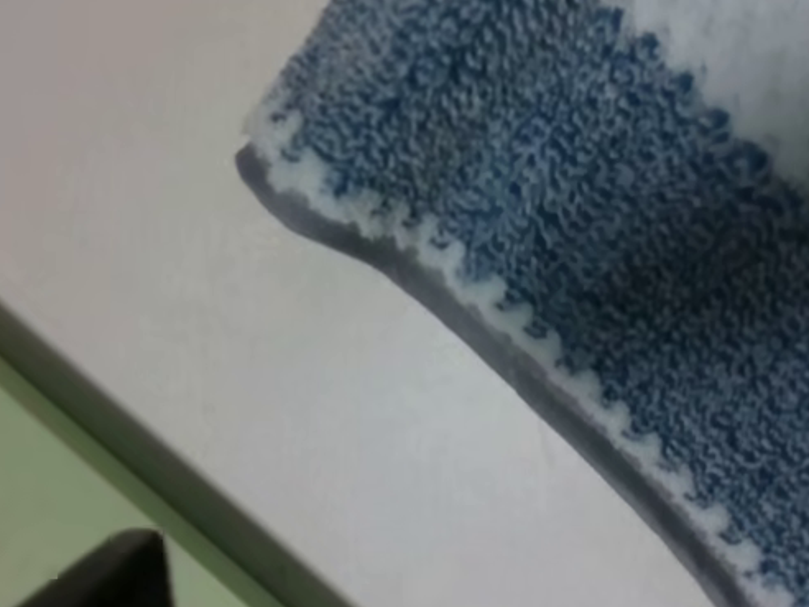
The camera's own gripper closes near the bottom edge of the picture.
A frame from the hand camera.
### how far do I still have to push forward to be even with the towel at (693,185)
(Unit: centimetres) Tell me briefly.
7.0cm in the pointing direction.

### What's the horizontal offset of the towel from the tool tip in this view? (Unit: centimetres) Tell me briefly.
Around 3.3cm right.

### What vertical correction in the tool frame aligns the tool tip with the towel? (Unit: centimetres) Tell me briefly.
Jog 3.4cm up.

